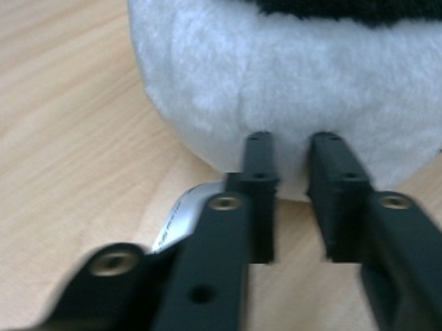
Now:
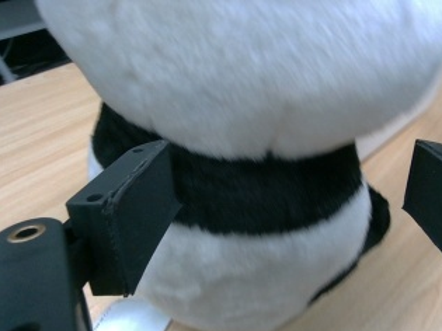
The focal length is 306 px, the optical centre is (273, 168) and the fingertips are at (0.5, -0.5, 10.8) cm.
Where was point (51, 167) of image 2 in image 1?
[71, 46]
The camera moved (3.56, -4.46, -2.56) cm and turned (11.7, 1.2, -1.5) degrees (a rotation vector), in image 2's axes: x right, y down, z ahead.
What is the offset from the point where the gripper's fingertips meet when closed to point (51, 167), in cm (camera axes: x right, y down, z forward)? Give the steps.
Match in image 1: (71, 46)
Lens distortion: small
Without the rotation = (71, 46) rotated by (-11.7, -1.2, 1.5) degrees = (76, 108)
Shift in y = 108 − 167 = -59 px
Pixels from centre = 108 − 168 = -60 px
Depth = (focal length × move down − pixels from centre × move ahead) / shift = (306 × (-4.46) − (-60) × (-2.56)) / (-59) = (-1364.76 − 153.6) / (-59) = -1518.36 / (-59) = 25.7 cm
Right of the camera ≈ -19.0 cm
Down from the camera ≈ -0.1 cm
Offset = (right, down, depth) − fingertips = (-19.0, -0.1, 25.7) − (0.5, -0.5, 10.8) = (-19.5, 0.4, 14.9) cm
Between the fingers? no
